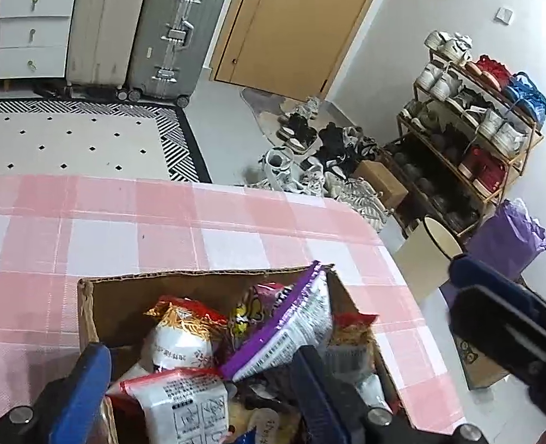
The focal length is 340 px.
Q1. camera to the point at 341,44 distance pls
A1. ~2.57m.

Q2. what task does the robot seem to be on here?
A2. picking or packing snack packets in a cardboard box

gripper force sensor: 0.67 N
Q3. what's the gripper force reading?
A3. The gripper force sensor reads 0.67 N.

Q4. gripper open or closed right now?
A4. The gripper is open, with its fingers spread apart.

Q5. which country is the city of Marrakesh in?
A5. Marrakesh is in Morocco.

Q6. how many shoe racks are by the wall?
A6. just one

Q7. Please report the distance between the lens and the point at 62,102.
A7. ~1.53m.

